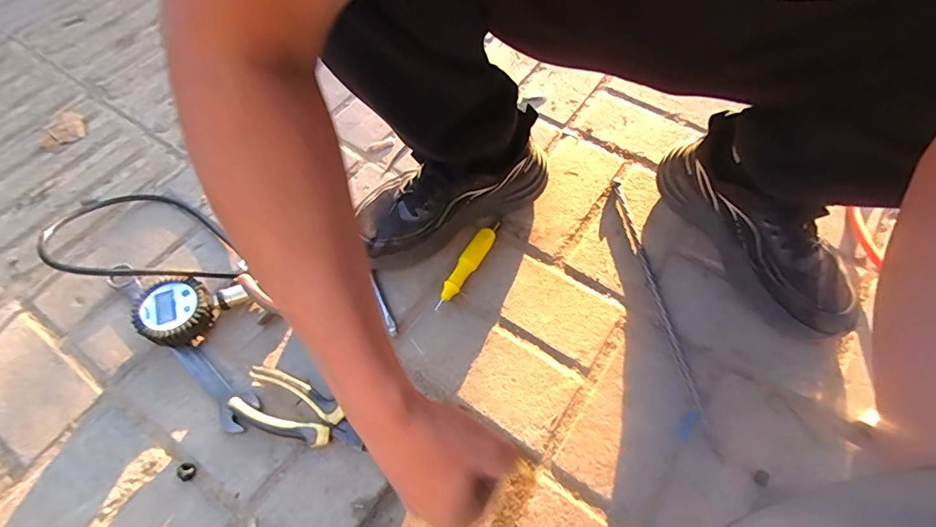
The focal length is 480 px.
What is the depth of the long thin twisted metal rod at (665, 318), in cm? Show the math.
Edge pixels: (613, 181), (716, 455)
Real size parallel to the image plane ≈ 32.5 cm
Size in the image = √((716 - 613)² + (455 - 181)²) = 293 px
Distance = focal length · real size / size in the image = 480 · 32.5 / 293 = 53.2 cm
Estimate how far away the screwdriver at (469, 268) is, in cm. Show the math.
Edge pixels: (497, 221), (434, 310)
Real size parallel to the image plane ≈ 12.8 cm
Size in the image = √((497 - 434)² + (310 - 221)²) = 109 px
Distance = focal length · real size / size in the image = 480 · 12.8 / 109 = 56.4 cm
